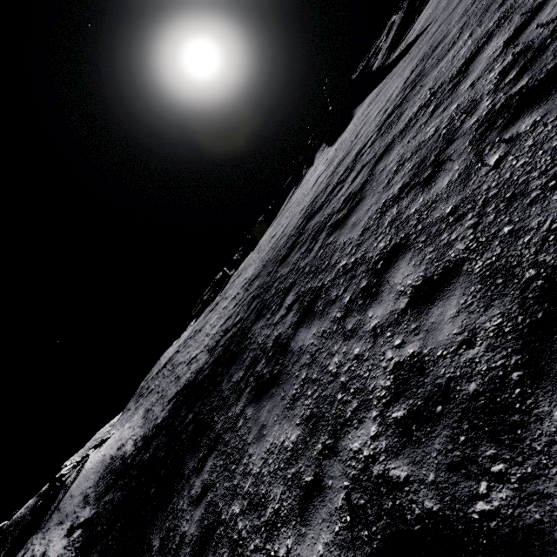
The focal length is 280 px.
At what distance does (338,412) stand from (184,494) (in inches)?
228

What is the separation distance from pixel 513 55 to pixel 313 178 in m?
15.0

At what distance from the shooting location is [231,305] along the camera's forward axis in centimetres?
1698

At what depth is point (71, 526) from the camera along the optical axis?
593 inches

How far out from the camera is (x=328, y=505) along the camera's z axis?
8.14ft

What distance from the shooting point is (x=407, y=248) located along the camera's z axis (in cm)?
343

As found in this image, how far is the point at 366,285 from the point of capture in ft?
12.8

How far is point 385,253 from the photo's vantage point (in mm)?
3875

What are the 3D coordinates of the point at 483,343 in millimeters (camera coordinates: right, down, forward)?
(1443, 457, 1961)

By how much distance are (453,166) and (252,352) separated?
20.1 feet

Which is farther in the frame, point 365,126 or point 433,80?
point 365,126

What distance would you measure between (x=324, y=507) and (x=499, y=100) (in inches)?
190

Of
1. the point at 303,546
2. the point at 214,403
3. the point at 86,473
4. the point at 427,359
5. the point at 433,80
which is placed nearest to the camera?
the point at 427,359

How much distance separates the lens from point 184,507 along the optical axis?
612 cm

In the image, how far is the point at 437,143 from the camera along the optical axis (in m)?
4.24

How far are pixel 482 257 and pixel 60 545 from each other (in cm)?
2208

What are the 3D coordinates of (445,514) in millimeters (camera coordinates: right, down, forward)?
(979, 1388, 1636)

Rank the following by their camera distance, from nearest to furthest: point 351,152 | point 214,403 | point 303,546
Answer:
point 303,546 → point 214,403 → point 351,152

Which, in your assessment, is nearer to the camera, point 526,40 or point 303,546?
point 303,546

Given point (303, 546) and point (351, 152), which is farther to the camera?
point (351, 152)

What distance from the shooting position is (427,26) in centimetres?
1298

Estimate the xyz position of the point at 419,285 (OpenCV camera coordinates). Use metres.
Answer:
(1.46, 0.07, 2.89)

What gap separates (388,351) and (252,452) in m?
3.08
